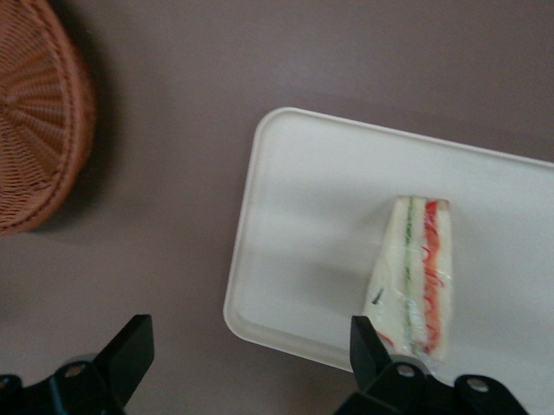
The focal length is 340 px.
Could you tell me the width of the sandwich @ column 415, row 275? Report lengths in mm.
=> I'd say 69 millimeters.
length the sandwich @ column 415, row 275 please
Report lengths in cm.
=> 13.8 centimeters or so.
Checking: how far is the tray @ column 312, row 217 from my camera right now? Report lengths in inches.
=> 13.7 inches from the camera.
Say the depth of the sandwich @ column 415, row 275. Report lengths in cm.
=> That's 28.0 centimeters.
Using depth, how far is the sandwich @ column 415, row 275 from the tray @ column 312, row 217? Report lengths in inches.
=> Best guess: 4.5 inches.
